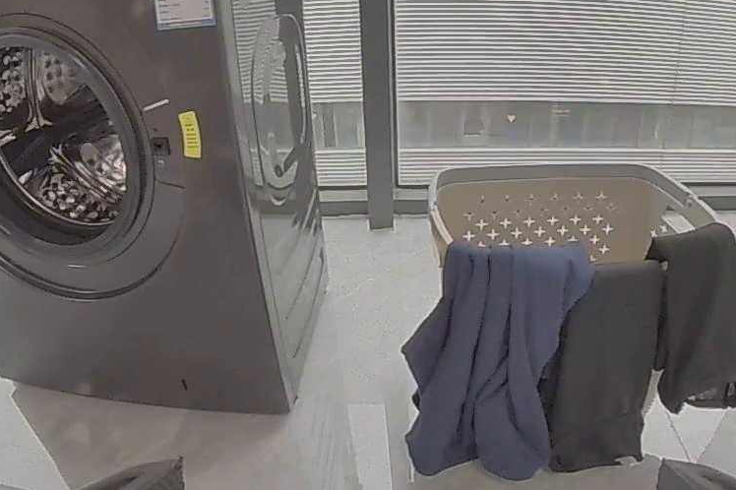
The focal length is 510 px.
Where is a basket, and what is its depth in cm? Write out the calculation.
Pixel: (613, 207)
Endpoints: (429, 216), (710, 210)
Apparent size = sqrt((710 - 429)^2 + (216 - 210)^2) = 281 px
True size: about 41.4 cm
Distance from the camera = focal length * true size / apparent size = 510 * 41.4 / 281 = 75.1 cm
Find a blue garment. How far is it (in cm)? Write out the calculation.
Pixel: (481, 353)
Endpoints: (410, 337), (543, 369)
Apparent size = sqrt((543 - 410)^2 + (369 - 337)^2) = 137 px
True size: about 16.1 cm
Distance from the camera = focal length * true size / apparent size = 510 * 16.1 / 137 = 59.9 cm
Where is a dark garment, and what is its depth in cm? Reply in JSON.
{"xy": [705, 296], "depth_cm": 55.7}
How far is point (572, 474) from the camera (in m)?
0.663
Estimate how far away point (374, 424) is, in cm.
76.5
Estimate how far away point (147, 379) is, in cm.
74.1
